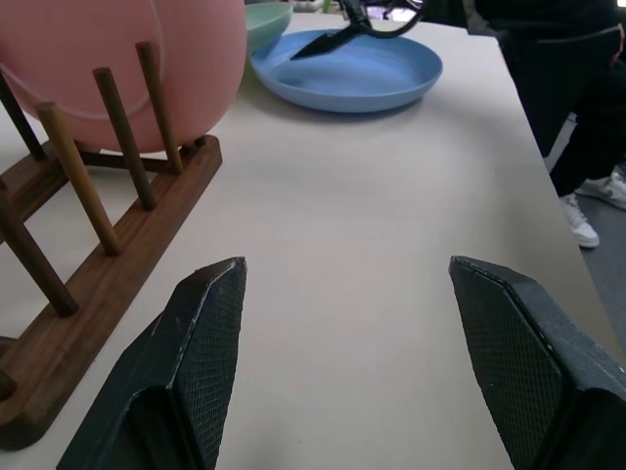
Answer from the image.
Compare the depth of pixel x=584, y=285 and pixel x=521, y=349. Which is farther?
Answer: Pixel x=584, y=285
I want to know how far pixel x=575, y=329 is from the camera. Round it. Write numbers in words.
Answer: Seven centimetres
What distance separates pixel x=176, y=355 from the camera? Round it. Write numbers in words.
Answer: Six centimetres
Which is nearer to the camera, would you say: pixel x=538, y=313 or pixel x=455, y=262?
Answer: Pixel x=538, y=313
Does pixel x=561, y=352 sit beyond the 9.2 centimetres mark from the camera? Reply YES or NO.
Answer: NO
Say how far pixel x=176, y=355 is from pixel x=538, y=313. Round it. Write numbers in words.
Answer: Six centimetres
How far is pixel x=455, y=262 away from pixel x=521, y=349? Round it. Write numbers in words.
Answer: Four centimetres
